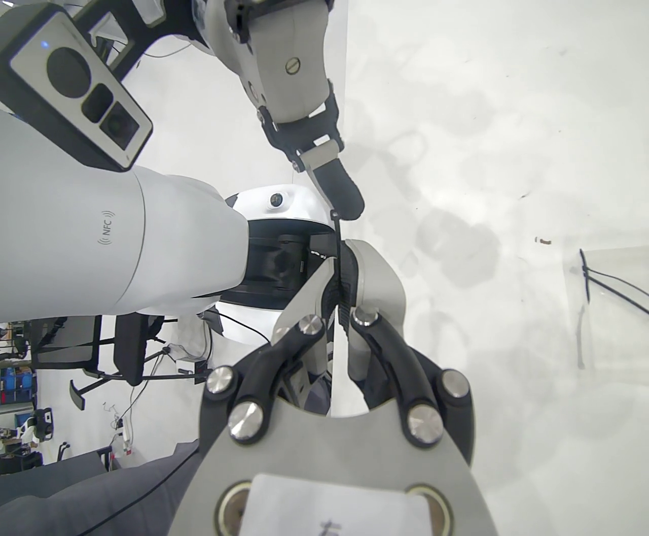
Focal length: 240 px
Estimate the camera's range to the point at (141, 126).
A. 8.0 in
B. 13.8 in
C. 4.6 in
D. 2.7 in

C. 4.6 in

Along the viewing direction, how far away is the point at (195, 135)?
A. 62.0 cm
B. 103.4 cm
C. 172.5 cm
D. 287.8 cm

C. 172.5 cm

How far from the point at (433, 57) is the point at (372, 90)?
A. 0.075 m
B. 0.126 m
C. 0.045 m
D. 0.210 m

A. 0.075 m

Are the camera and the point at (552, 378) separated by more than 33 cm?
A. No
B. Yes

A. No

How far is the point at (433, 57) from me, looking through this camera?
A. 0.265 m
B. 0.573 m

A. 0.265 m

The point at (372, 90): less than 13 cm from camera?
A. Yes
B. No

B. No

